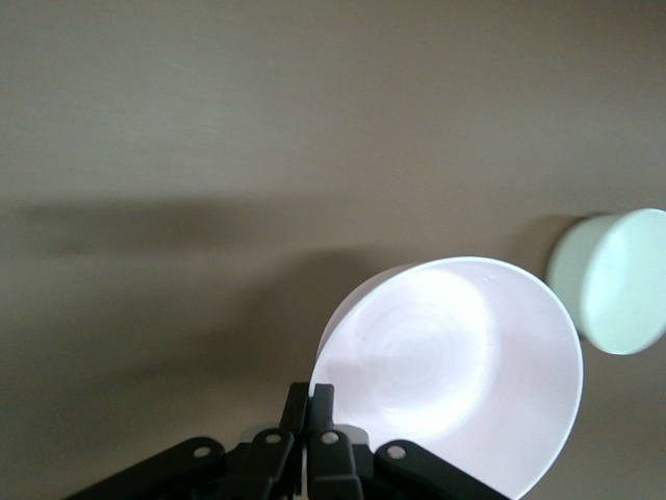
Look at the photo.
### The white bowl at (x=613, y=279) from the pink bowl at (x=459, y=374), distance?
25 centimeters

### Determine whether pixel (x=45, y=280) is positioned at a distance of less than 9 centimeters from the camera. Return a boolean.
False

### Out of the pink bowl at (x=459, y=374) and the white bowl at (x=613, y=279), which one is the farther away?
The white bowl

### Find how much deeper pixel (x=241, y=385) is than pixel (x=98, y=178) in this image.
5 centimeters

### the depth at pixel (x=451, y=432)?
20 centimeters

### What is the direct line distance between pixel (x=98, y=178) and pixel (x=451, y=432)?
23 centimeters

### Can you tell how far pixel (x=118, y=248) is from the camera?
23 centimeters

### the depth at pixel (x=356, y=184)?
27 centimeters

